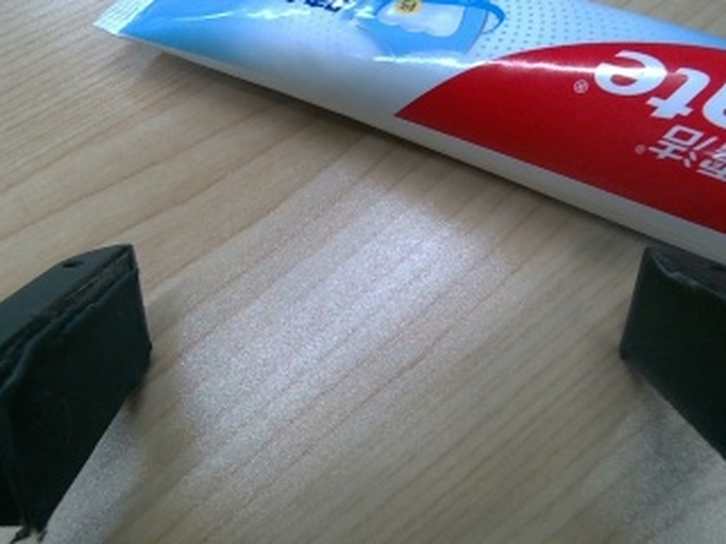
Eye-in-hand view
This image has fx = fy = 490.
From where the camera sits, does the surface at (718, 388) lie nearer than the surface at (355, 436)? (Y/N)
Y

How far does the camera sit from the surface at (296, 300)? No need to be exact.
approximately 10 centimetres

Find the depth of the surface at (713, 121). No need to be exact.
approximately 8 centimetres

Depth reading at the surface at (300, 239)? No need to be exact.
approximately 11 centimetres

